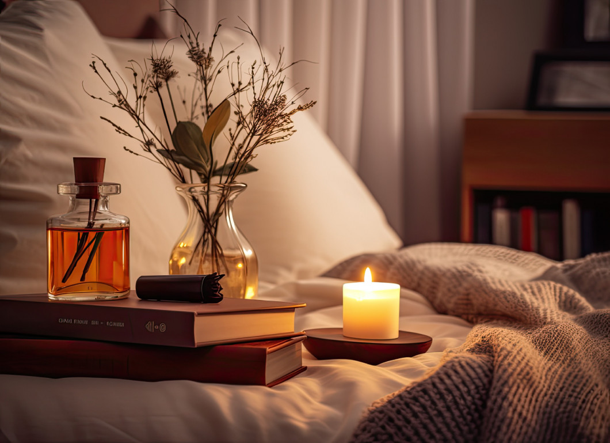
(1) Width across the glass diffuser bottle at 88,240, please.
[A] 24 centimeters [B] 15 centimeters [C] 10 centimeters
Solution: C
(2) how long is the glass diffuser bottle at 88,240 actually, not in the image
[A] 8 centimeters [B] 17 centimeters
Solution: B
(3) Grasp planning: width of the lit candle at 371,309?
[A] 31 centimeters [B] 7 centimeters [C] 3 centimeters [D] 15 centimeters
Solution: B
